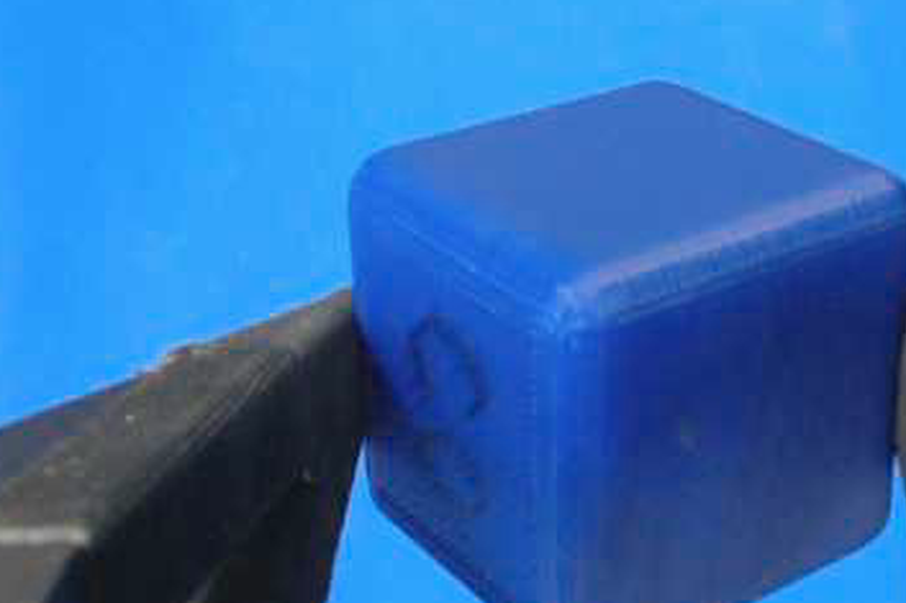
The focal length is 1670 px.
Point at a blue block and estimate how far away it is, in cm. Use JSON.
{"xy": [630, 296], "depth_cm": 12.3}
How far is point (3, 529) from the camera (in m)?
0.09
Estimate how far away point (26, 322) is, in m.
0.40
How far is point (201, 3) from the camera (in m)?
0.44
